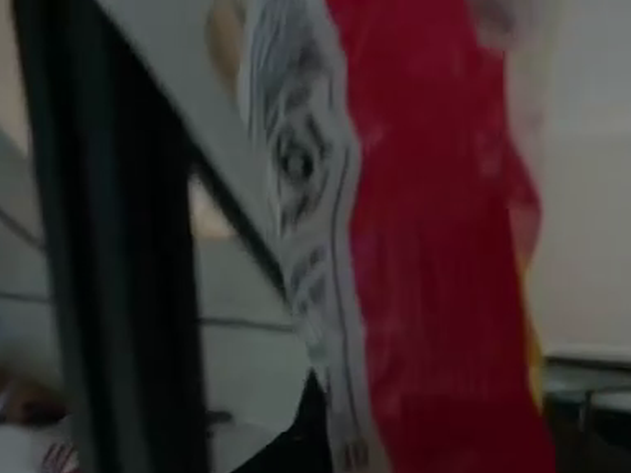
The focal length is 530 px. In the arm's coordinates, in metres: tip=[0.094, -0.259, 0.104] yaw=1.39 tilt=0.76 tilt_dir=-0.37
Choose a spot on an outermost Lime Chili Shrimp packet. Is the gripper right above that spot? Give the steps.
Outermost Lime Chili Shrimp packet: at (406, 204)
Spot straight below the gripper: (474, 24)
Gap right in the picture ≈ -0.007 m
Gap up in the picture ≈ 0.054 m, ignoring height (the point only appears below the landing spot because of the viewpoint)
Picture right, in the arm's axes = (cos(yaw), sin(yaw)) = (cos(1.39), sin(1.39)) = (0.180, 0.984)
Picture up, in the arm's axes = (-sin(yaw), cos(yaw)) = (-0.984, 0.180)
Move = gap right × picture right + gap up × picture up = -0.007 × (0.180, 0.984) + 0.054 × (-0.984, 0.180) = (-0.054, 0.003) m
Target = tip + move = (0.094, -0.259) + (-0.054, 0.003) = (0.040, -0.256) m
Length of the move = √((-0.054)² + 0.003²) = 0.054 m
Lined up (within 0.02 m)? 0.054 ≥ 0.02, so no
